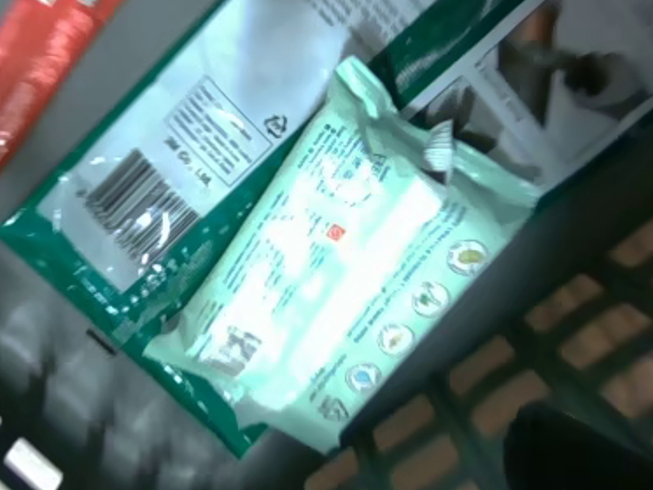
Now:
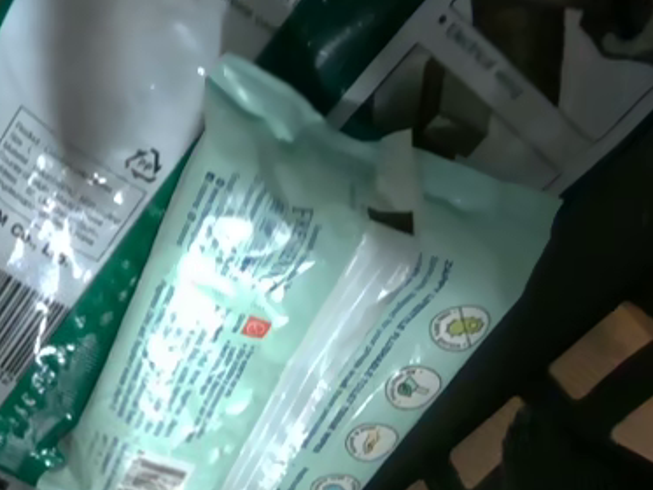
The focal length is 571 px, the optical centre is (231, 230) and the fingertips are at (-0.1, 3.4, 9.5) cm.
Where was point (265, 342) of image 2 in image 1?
[339, 245]
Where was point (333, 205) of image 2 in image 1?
[399, 157]
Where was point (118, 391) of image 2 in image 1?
[232, 269]
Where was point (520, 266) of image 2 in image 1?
[510, 223]
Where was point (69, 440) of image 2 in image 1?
[177, 316]
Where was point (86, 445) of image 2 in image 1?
[196, 312]
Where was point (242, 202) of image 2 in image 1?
[344, 144]
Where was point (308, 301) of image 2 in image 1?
[373, 219]
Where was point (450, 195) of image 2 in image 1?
[471, 170]
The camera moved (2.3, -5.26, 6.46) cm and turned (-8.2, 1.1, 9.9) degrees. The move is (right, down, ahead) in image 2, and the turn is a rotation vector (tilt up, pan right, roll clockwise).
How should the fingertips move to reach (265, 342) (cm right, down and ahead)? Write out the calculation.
In image 1: (339, 245)
Lens distortion: small
Without the rotation = (339, 245) rotated by (8.2, -1.1, -9.9) degrees = (323, 145)
Parallax in y = 145 - 342 = -197 px
Pixels from centre = 145 - 230 = -85 px
Depth = (focal length · move down - pixels from centre · move ahead) / parallax = (571 · (-5.26) - (-85) · 6.46) / (-197) = (-3003.46 - (-549.1)) / (-197) = -2454.36 / (-197) = 12.5 cm
Right of the camera = (x - centre x) · depth / focal length = (265 - 231) · 12.5 / 571 = 0.7 cm
Down from the camera = (y - centre y) · depth / focal length = (342 - 230) · 12.5 / 571 = 2.5 cm
From the fingertips = (right, down, depth) - fingertips = (0.7, 2.5, 12.5) - (-0.1, 3.4, 9.5) = (0.8, -0.9, 3.0) cm
Between the fingers? no
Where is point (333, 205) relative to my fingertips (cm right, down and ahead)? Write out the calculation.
In image 1: (399, 157)
Lens distortion: small
Without the rotation = (399, 157) rotated by (8.2, -1.1, -9.9) degrees = (370, 45)
Parallax in y = 45 - 205 = -160 px
Pixels from centre = 45 - 230 = -185 px
Depth = (focal length · move down - pixels from centre · move ahead) / parallax = (571 · (-5.26) - (-185) · 6.46) / (-160) = (-3003.46 - (-1195.1)) / (-160) = -1808.36 / (-160) = 11.3 cm
Right of the camera = (x - centre x) · depth / focal length = (333 - 231) · 11.3 / 571 = 2.0 cm
Down from the camera = (y - centre y) · depth / focal length = (205 - 230) · 11.3 / 571 = -0.5 cm
From the fingertips = (right, down, depth) - fingertips = (2.0, -0.5, 11.3) - (-0.1, 3.4, 9.5) = (2.1, -3.9, 1.8) cm
Between the fingers? no
